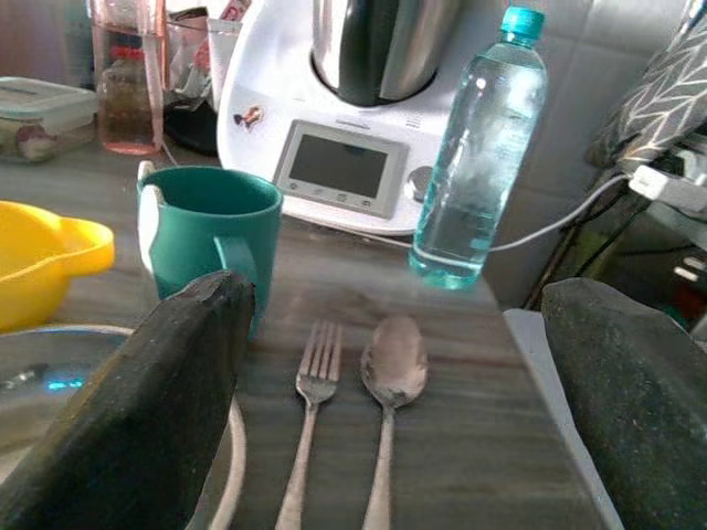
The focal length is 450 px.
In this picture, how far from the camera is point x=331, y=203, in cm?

44

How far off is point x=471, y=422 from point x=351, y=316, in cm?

11

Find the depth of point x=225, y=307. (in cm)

8

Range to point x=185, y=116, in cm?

59

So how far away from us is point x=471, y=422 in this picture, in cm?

26

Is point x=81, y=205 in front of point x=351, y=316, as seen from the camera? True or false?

False

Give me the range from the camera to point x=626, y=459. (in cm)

7

